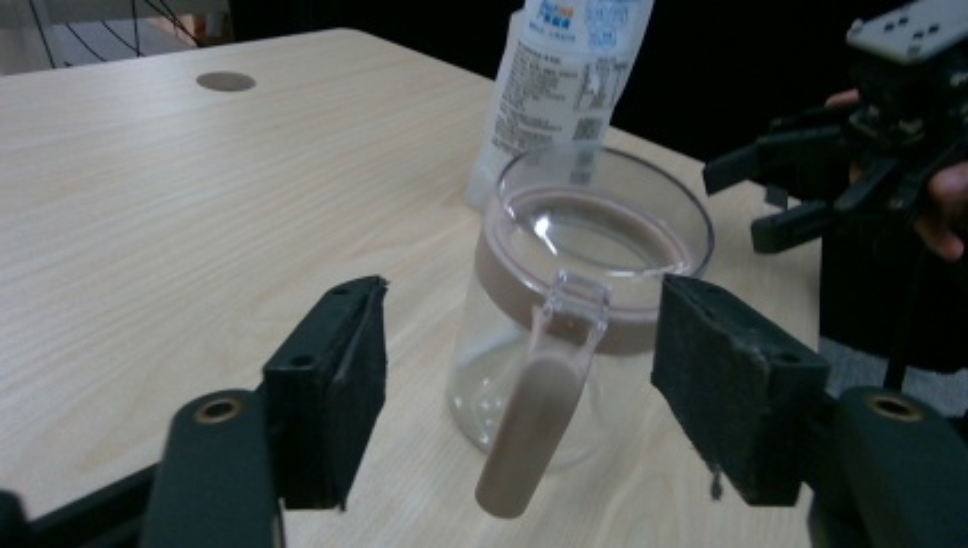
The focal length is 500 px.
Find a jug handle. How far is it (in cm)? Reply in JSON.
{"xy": [542, 403], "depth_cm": 13.7}
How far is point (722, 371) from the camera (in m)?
0.078
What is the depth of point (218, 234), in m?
0.284
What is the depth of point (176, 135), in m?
0.358
